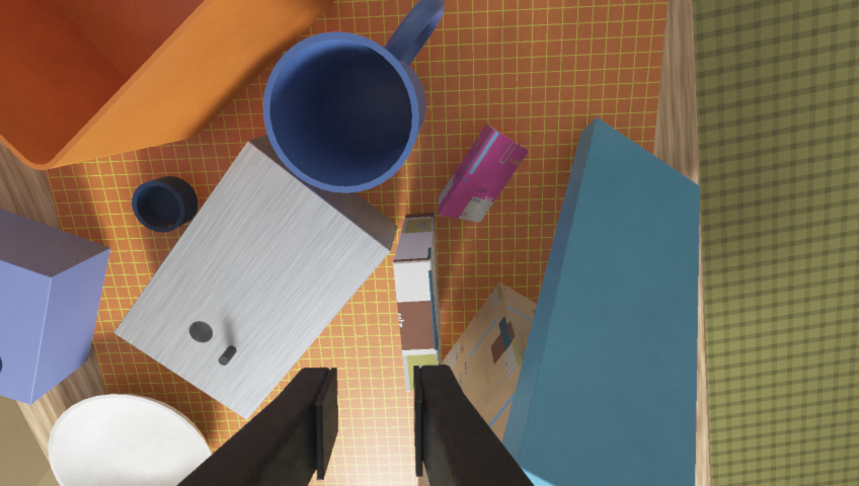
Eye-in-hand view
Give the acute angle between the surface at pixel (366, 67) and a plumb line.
~90°

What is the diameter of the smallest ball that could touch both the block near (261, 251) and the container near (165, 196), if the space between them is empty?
~1.2 centimeters

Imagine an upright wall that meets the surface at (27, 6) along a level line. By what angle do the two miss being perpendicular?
~90°

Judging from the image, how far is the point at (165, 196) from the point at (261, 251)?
~10.0 centimeters

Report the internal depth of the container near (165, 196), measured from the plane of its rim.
~1.5 centimeters

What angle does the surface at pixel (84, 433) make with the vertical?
~51°

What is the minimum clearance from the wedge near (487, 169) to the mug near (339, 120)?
~3.5 centimeters

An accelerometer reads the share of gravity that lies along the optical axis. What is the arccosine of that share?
~18°

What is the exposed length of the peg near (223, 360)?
~1.3 centimeters

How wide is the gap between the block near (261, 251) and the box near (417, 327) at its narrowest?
~0.6 centimeters

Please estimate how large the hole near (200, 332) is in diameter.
~1.6 centimeters

